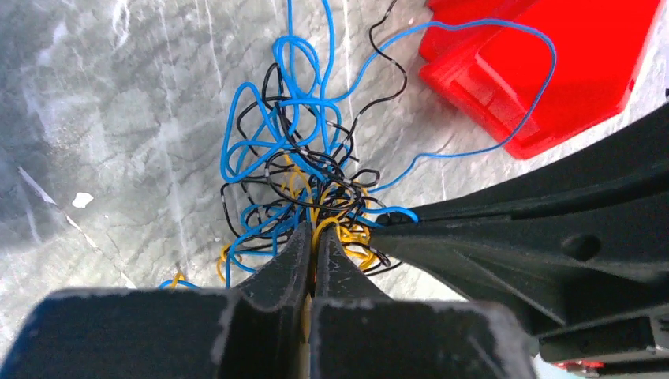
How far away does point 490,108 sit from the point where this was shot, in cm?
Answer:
21.7 cm
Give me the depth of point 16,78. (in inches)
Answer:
4.9 in
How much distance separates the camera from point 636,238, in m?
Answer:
0.088 m
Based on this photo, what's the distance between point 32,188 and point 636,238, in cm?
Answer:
20.4 cm
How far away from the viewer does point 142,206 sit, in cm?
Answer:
15.5 cm
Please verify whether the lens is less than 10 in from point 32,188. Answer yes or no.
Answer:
yes
